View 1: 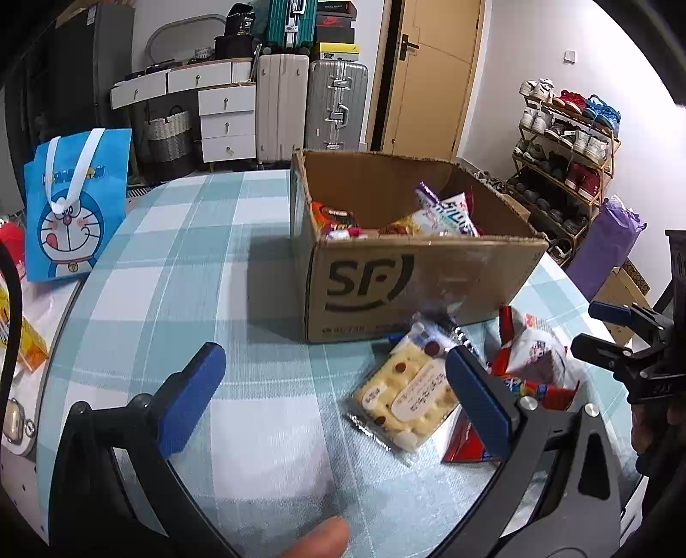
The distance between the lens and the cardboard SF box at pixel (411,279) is 20.9 cm.
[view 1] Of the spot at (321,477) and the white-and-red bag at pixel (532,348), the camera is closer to the spot at (321,477).
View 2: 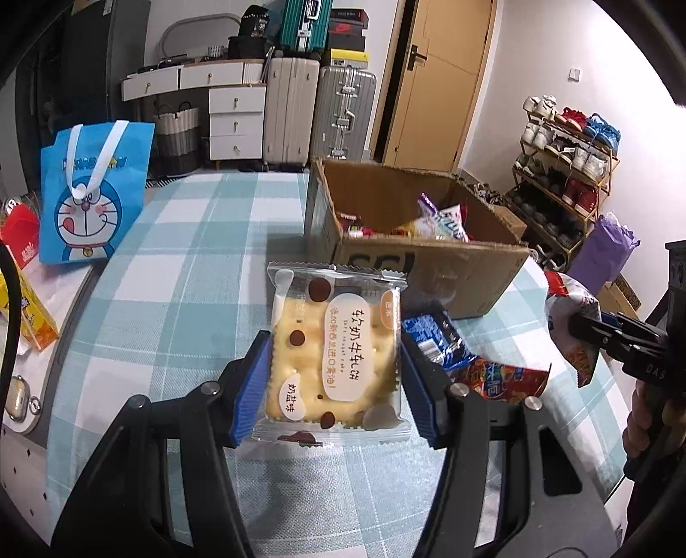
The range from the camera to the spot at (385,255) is 23.5 cm.
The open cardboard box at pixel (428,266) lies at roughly 25.2 cm from the camera.
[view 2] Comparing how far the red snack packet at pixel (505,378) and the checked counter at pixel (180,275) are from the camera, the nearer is the red snack packet.
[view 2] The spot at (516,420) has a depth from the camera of 6.1 cm.
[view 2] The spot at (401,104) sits 211.6 cm from the camera.
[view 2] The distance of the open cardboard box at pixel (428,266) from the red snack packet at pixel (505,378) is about 14.1 cm.
